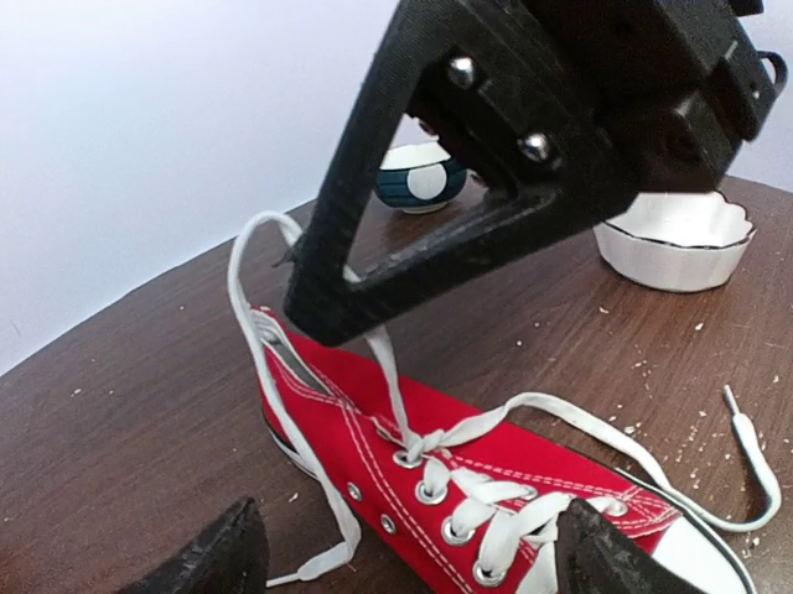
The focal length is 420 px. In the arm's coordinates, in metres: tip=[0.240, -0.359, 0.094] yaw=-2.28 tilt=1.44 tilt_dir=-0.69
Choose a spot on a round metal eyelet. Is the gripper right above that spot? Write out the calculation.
Round metal eyelet: at (452, 538)
Going straight down, the gripper lands at: (425, 568)
Error right in the image ≈ 0.009 m
Error up in the image ≈ 0.006 m
Image right, in the arm's axes = (cos(yaw), sin(yaw)) = (cos(-2.28), sin(-2.28)) = (-0.651, -0.759)
Image up, in the arm's axes = (-sin(yaw), cos(yaw)) = (0.759, -0.651)
Move = error right × image right + error up × image up = 0.009 × (-0.651, -0.759) + 0.006 × (0.759, -0.651) = (-0.001, -0.011) m
New position = tip + move = (0.240, -0.359) + (-0.001, -0.011) = (0.239, -0.370) m
Distance to move = √((-0.001)² + (-0.011)²) = 0.011 m
Lined up (within 0.02 m)? 0.011 < 0.02, so yes
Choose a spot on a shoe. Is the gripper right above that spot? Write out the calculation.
Shoe: at (466, 491)
Going straight down, the gripper lands at: (425, 568)
Error right in the image ≈ 0.015 m
Error up in the image ≈ 0.023 m
Image right, in the arm's axes = (cos(yaw), sin(yaw)) = (cos(-2.28), sin(-2.28)) = (-0.651, -0.759)
Image up, in the arm's axes = (-sin(yaw), cos(yaw)) = (0.759, -0.651)
Move = error right × image right + error up × image up = 0.015 × (-0.651, -0.759) + 0.023 × (0.759, -0.651) = (0.008, -0.026) m
New position = tip + move = (0.240, -0.359) + (0.008, -0.026) = (0.248, -0.385) m
Distance to move = √(0.008² + (-0.026)²) = 0.027 m
Lined up (within 0.02 m)? 0.027 ≥ 0.02, so no
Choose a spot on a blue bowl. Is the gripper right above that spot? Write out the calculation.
Blue bowl: at (419, 178)
Going straight down, the gripper lands at: (425, 568)
Error right in the image ≈ 0.005 m
Error up in the image ≈ 0.364 m
Image right, in the arm's axes = (cos(yaw), sin(yaw)) = (cos(-2.28), sin(-2.28)) = (-0.651, -0.759)
Image up, in the arm's axes = (-sin(yaw), cos(yaw)) = (0.759, -0.651)
Move = error right × image right + error up × image up = 0.005 × (-0.651, -0.759) + 0.364 × (0.759, -0.651) = (0.273, -0.241) m
New position = tip + move = (0.240, -0.359) + (0.273, -0.241) = (0.513, -0.600) m
Distance to move = √(0.273² + (-0.241)²) = 0.364 m
Lined up (within 0.02 m)? 0.364 ≥ 0.02, so no
